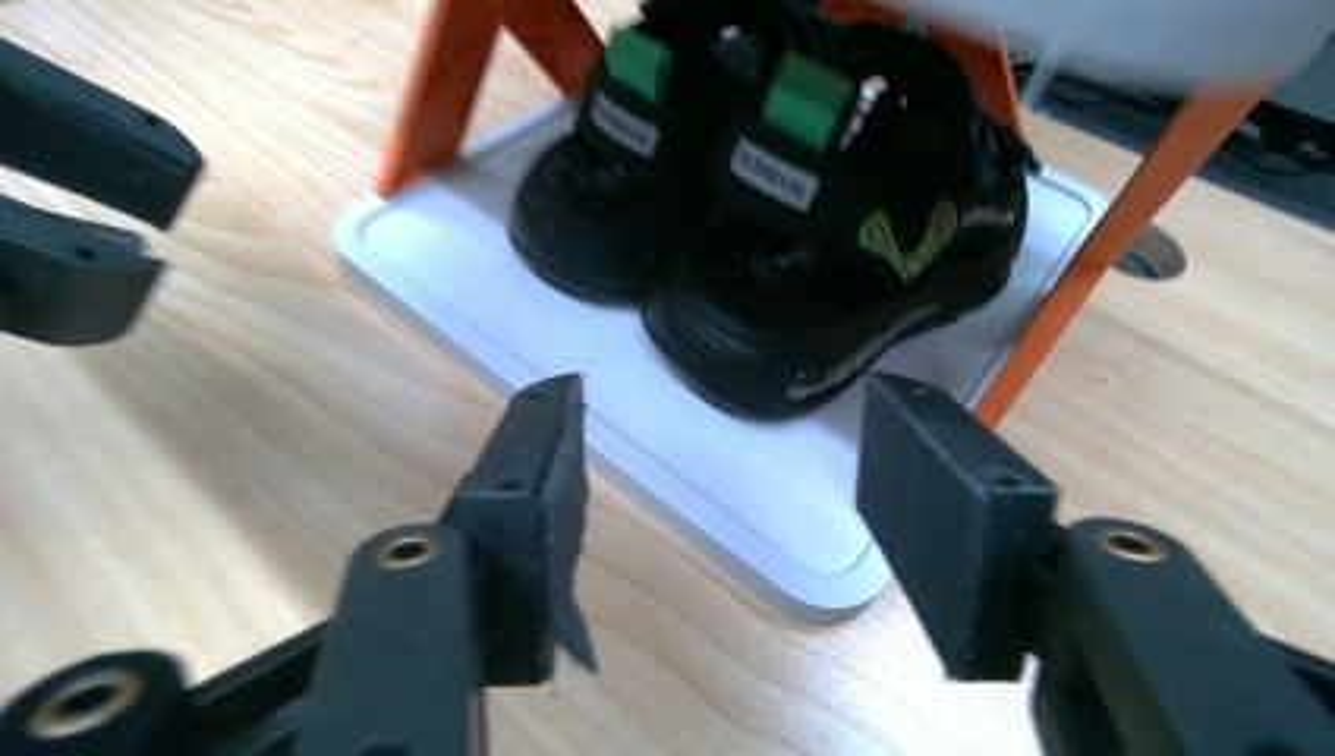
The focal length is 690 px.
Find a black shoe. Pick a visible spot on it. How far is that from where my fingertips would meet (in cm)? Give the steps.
Where the fingertips would meet: at (720, 417), depth ~ 11.2 cm
Black shoe: at (861, 244), depth ~ 19.3 cm
Ahead = object depth - fingertip depth = 19.3 - 11.2 = 8.1 cm
Right of the fingertips ~ 4.6 cm
Down from the fingertips ~ -4.4 cm
Distance = sqrt(ahead**2 + right**2 + down**2) = sqrt(8.1**2 + 4.6**2 + (-4.4)**2) = 10.3 cm
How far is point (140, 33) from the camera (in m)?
0.37
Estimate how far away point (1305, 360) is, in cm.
27.7
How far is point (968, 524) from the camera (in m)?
0.07
